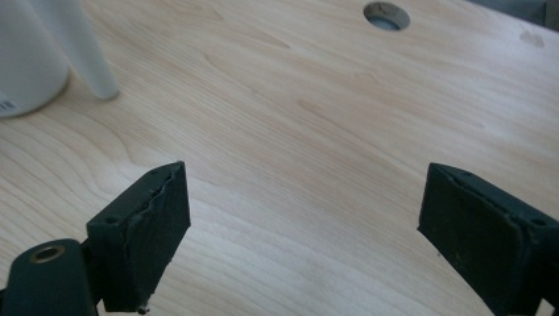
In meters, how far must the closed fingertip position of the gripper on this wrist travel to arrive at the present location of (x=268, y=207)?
0.07

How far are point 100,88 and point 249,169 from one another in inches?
4.71

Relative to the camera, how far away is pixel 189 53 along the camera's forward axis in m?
0.24

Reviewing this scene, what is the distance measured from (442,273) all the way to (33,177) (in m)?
0.26

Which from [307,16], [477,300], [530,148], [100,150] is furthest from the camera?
[307,16]

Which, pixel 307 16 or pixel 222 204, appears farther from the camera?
pixel 307 16

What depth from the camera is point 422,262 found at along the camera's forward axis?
173 millimetres

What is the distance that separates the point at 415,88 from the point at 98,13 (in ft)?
0.96

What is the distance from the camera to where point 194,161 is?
0.19 metres

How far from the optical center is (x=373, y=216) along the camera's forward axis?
7.30 inches

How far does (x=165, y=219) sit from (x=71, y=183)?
14.2cm

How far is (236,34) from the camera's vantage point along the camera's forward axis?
0.854 feet

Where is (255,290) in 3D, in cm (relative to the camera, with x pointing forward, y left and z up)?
(15.8, 1.3, -7.3)

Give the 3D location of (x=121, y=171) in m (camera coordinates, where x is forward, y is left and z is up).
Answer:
(0.185, 0.101, -0.008)

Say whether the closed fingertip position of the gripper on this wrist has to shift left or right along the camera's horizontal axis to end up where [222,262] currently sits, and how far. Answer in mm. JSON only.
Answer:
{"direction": "left", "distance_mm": 41}

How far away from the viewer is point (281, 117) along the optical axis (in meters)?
0.22

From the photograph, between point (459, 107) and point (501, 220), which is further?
point (459, 107)

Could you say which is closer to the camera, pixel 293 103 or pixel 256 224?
pixel 256 224

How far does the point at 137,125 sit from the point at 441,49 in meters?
0.28

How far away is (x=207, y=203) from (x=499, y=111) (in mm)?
252

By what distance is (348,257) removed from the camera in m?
0.17

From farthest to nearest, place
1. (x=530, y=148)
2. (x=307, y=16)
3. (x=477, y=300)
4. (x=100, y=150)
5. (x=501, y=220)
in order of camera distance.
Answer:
(x=307, y=16) → (x=530, y=148) → (x=100, y=150) → (x=477, y=300) → (x=501, y=220)

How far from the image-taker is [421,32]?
288 mm

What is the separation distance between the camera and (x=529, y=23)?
1.035 feet

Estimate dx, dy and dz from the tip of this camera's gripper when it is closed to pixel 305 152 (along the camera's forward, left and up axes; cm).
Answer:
(9.2, -1.0, 1.3)

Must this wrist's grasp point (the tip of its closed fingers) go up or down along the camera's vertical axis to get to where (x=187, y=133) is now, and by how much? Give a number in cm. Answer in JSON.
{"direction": "up", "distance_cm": 2.6}

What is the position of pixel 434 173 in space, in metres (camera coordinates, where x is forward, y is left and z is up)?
(0.084, -0.046, -0.004)
